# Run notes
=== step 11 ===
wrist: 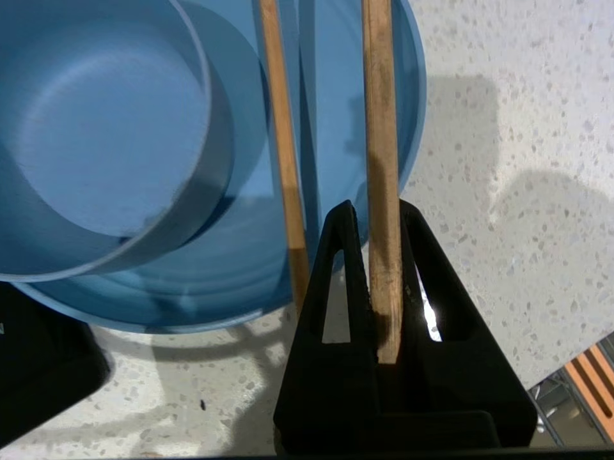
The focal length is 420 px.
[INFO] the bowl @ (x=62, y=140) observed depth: 0.216 m
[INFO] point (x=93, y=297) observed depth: 0.180 m
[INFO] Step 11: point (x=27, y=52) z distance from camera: 0.205 m
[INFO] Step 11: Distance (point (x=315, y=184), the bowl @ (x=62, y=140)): 0.128 m
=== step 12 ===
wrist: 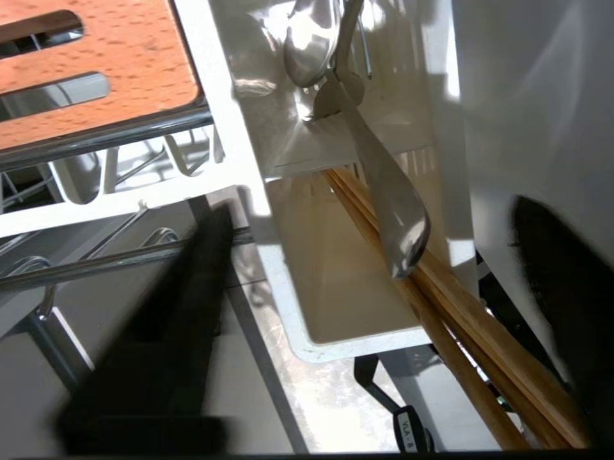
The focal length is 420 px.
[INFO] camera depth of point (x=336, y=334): 0.182 m
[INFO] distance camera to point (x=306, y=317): 0.178 m
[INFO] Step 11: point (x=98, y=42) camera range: 0.215 m
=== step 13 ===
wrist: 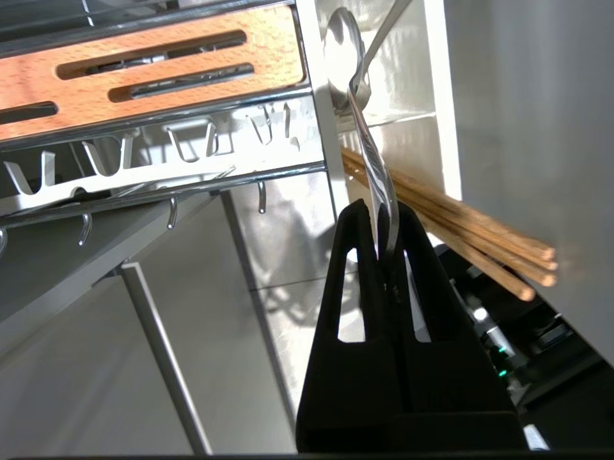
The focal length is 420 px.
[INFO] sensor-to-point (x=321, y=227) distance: 0.939 m
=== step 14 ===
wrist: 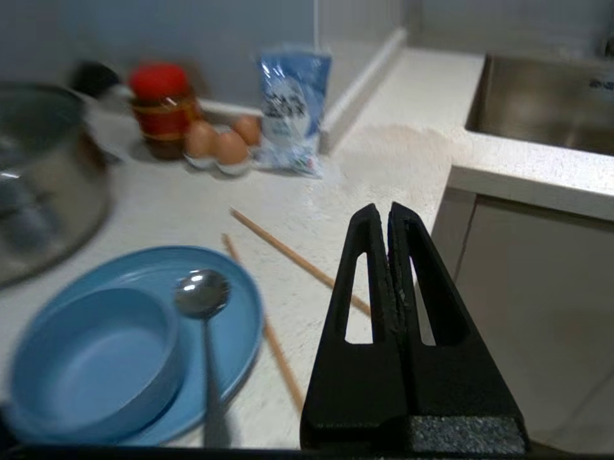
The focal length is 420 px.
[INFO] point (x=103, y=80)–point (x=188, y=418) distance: 0.605 m
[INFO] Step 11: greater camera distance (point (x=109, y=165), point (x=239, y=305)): point (x=109, y=165)
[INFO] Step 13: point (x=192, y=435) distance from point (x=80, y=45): 0.479 m
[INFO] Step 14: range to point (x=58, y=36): 0.715 m
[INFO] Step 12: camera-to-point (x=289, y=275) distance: 0.169 m
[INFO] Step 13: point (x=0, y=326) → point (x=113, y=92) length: 0.202 m
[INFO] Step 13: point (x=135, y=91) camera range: 0.297 m
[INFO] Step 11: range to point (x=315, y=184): 0.201 m
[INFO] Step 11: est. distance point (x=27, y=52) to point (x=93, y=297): 0.120 m
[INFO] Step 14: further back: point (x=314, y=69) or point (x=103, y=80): point (x=103, y=80)
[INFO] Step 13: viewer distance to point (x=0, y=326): 0.339 m
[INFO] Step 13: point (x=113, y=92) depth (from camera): 0.298 m
